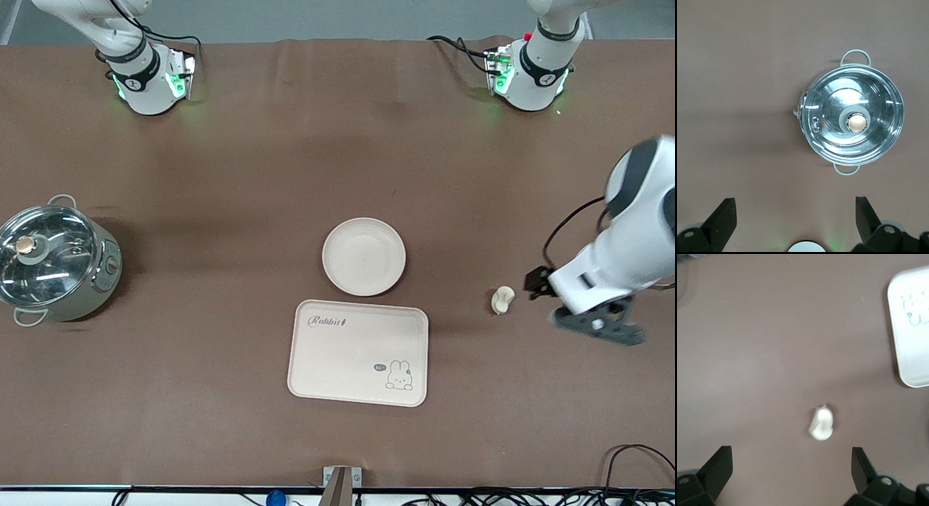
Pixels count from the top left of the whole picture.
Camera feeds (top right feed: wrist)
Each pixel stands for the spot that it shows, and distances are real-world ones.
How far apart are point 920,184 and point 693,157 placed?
0.741m

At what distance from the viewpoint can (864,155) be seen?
1.696ft

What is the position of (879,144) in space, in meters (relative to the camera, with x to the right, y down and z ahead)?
(0.196, 0.048, 0.511)

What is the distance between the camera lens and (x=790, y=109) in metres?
0.614

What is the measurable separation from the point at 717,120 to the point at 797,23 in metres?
0.372

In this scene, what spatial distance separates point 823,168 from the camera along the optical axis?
0.650 m

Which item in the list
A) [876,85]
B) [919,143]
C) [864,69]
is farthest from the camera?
[919,143]

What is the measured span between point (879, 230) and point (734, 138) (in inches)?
23.46

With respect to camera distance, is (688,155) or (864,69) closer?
(864,69)

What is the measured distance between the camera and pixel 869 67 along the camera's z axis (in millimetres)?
453

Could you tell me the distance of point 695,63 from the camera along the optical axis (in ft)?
1.960

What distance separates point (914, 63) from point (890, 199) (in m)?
0.436

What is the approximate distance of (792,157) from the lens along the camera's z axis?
647 millimetres

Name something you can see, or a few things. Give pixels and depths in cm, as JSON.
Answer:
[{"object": "pot", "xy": [853, 122], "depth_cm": 43.0}]

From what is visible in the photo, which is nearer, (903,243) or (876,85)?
(903,243)

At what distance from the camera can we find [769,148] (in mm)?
644

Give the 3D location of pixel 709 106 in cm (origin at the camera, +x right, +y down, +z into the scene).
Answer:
(-28.4, -6.0, 62.3)

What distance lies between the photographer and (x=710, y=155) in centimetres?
65.8
